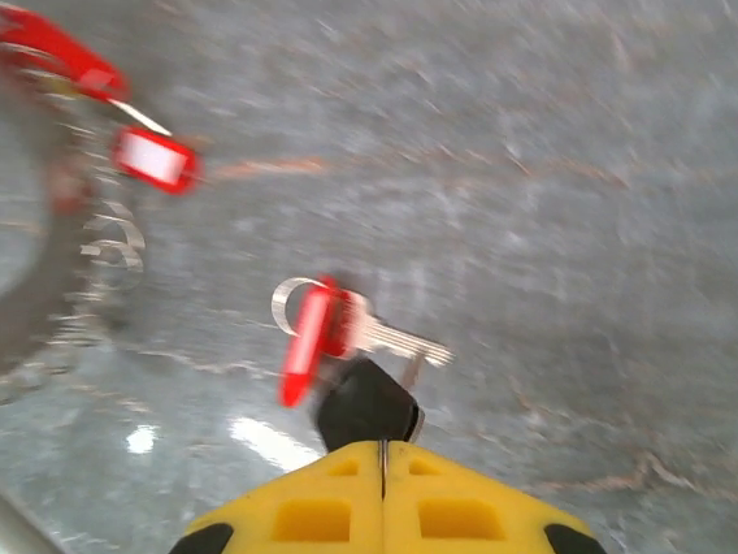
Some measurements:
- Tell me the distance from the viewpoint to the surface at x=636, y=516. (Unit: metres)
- 0.145 m
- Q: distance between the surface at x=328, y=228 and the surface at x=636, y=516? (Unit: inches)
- 5.6 in
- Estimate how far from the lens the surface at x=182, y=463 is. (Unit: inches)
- 8.2 in
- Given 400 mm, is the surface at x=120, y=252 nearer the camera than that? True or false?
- true
